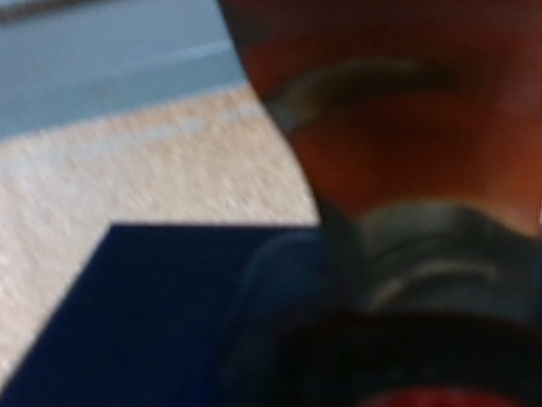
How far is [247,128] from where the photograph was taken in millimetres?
237

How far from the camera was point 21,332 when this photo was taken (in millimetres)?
250

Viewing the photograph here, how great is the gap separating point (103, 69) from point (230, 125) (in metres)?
0.07

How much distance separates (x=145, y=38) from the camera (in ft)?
0.53

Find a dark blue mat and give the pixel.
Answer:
[66, 366]

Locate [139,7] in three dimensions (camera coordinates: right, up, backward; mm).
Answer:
(-24, 36, -158)

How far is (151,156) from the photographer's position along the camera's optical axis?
238mm

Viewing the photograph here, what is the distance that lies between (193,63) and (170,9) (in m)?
0.01

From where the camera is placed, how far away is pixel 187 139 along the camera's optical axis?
23.7 cm

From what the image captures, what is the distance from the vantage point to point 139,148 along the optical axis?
0.781 feet

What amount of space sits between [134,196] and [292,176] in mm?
44

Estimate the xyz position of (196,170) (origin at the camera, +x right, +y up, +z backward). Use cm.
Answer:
(-2.1, 0.9, -23.9)

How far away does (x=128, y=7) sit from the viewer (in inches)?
6.20

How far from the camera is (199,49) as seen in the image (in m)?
0.16
